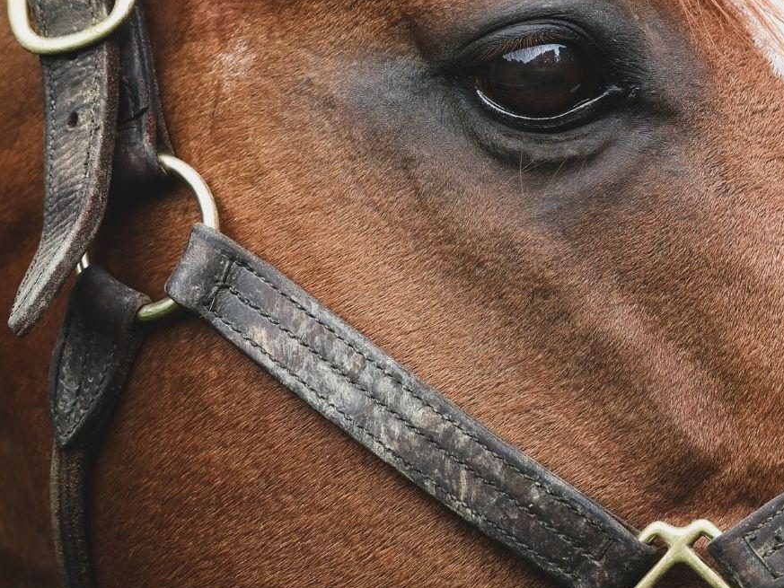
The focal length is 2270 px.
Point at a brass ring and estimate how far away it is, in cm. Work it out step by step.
Location: (203, 216)
Endpoints: (141, 320), (196, 171)
Size in pixels = √((196 − 141)² + (320 − 171)²) = 159 px
True size ≈ 4.3 cm
Depth = focal length × true size / size in pixels = 2270 × 4.3 / 159 = 61.4 cm
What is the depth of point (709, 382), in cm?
58.6
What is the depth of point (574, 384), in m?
0.59
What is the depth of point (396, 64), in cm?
60.6
